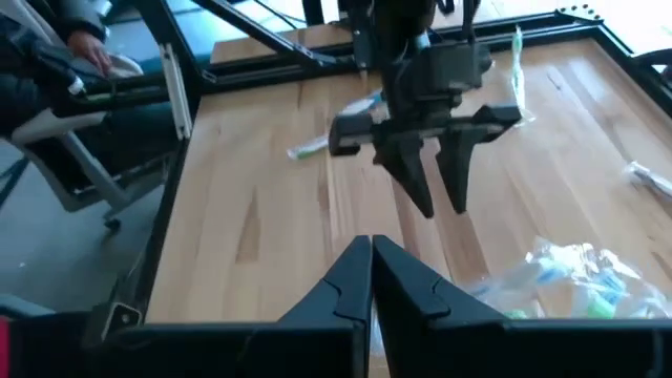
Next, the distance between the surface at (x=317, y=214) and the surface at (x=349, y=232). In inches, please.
2.0 inches
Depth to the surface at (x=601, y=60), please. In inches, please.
22.1 inches
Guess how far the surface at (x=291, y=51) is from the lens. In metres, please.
0.579 metres
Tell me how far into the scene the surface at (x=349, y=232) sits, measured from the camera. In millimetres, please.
431 millimetres
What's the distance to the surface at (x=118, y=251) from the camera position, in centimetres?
140.7 centimetres
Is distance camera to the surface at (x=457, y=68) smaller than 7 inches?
nope
